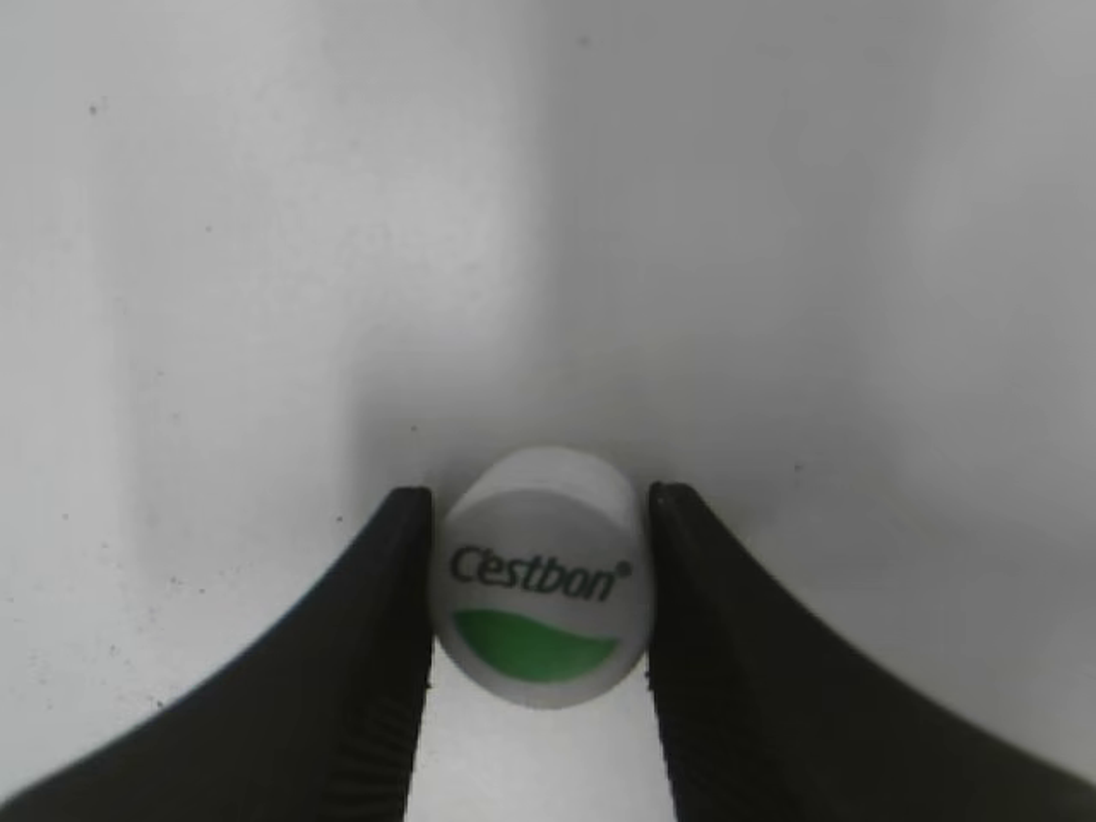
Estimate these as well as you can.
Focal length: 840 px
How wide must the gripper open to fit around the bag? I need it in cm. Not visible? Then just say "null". null
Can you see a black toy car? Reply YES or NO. NO
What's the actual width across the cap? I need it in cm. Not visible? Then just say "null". 2.9 cm
